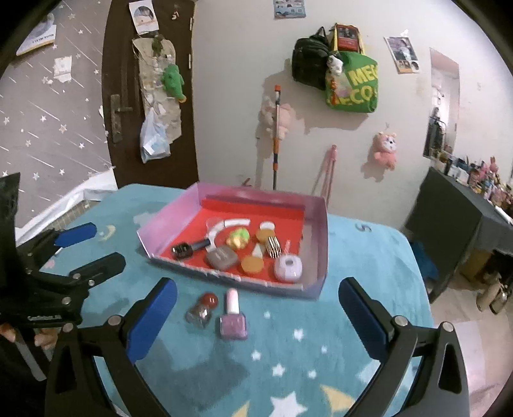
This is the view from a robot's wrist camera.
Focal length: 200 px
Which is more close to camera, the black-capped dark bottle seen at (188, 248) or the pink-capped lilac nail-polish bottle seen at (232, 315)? The pink-capped lilac nail-polish bottle.
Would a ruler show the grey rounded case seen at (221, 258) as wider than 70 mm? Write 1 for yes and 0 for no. 0
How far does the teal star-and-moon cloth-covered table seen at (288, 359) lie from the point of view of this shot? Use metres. 0.202 m.
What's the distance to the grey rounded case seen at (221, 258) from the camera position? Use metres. 0.328 m.
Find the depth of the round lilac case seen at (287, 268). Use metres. 0.301 m.
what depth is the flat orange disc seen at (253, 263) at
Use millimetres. 323 mm.
